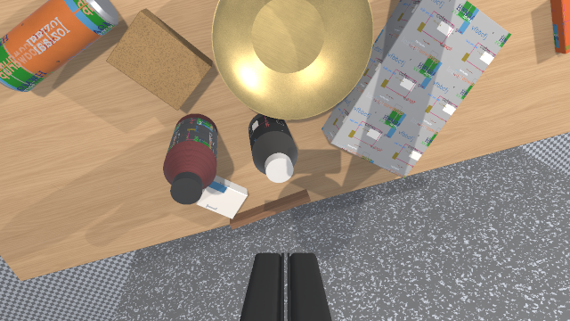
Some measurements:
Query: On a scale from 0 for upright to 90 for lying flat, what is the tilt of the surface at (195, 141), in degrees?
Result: 0 deg
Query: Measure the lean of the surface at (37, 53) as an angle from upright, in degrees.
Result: 77 deg
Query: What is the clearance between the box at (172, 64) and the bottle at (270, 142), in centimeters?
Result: 9 cm
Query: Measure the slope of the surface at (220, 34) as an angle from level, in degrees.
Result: 52 deg
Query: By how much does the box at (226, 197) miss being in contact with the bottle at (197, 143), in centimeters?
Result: 3 cm
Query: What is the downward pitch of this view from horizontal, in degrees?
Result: 62 deg
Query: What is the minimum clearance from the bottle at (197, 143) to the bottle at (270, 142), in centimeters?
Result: 4 cm
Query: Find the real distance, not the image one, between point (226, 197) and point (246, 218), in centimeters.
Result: 5 cm
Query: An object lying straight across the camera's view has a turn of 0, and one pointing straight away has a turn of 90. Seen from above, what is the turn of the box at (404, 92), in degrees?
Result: 61 deg
